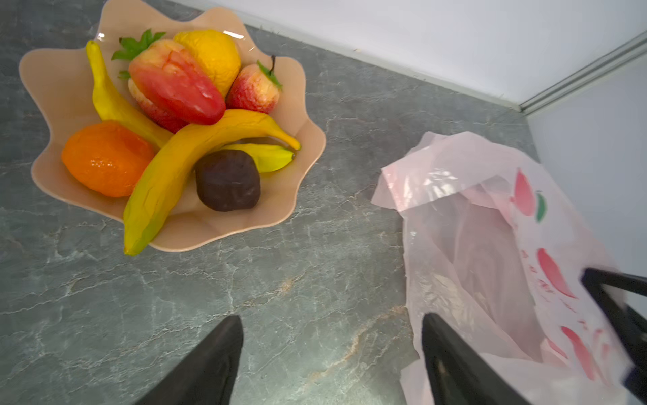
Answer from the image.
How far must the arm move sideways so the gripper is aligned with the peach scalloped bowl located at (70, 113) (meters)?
Estimate: 0.224 meters to the left.
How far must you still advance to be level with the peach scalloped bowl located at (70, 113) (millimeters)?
Roughly 153 millimeters ahead of the tips.
